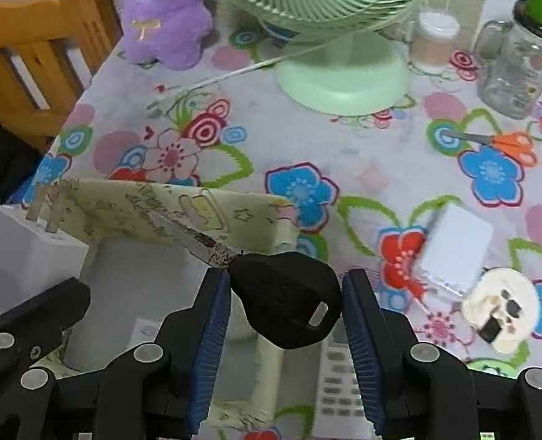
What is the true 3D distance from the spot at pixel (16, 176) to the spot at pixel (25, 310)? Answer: About 83.9 cm.
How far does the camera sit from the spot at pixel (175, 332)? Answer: About 9.0 cm.
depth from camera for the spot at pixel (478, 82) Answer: About 44.8 cm.
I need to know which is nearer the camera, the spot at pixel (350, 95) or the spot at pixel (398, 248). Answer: The spot at pixel (398, 248).
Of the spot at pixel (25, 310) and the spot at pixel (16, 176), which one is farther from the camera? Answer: The spot at pixel (16, 176).
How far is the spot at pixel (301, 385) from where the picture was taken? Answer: About 28.9 cm.
